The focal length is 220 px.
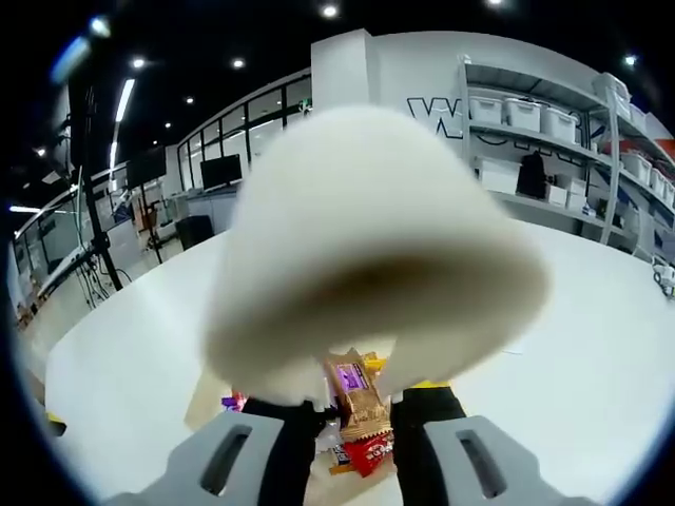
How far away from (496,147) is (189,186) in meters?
6.24

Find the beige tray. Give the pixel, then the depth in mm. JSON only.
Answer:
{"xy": [205, 399], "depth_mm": 156}

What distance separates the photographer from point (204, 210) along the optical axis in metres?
2.05

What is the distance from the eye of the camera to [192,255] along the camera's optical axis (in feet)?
1.61

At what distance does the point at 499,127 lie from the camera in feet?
3.72

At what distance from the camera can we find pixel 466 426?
49 millimetres

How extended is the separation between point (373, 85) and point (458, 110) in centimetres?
92.0

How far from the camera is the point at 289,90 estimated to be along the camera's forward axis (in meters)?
2.65

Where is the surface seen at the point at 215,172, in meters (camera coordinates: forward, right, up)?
(2.152, -1.591, 1.092)

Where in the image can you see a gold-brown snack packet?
[357,390]

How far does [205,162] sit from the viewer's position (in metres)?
2.02

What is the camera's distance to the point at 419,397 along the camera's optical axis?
7.0 cm

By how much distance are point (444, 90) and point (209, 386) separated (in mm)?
2655

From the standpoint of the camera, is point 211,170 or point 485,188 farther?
point 211,170

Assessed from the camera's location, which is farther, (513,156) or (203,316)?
(513,156)

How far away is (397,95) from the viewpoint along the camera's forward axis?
185.4cm

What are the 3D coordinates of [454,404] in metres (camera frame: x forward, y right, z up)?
(0.063, 0.039, -0.052)

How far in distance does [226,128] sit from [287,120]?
1.73 meters

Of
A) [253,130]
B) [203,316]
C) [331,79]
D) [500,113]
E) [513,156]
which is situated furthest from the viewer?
[253,130]
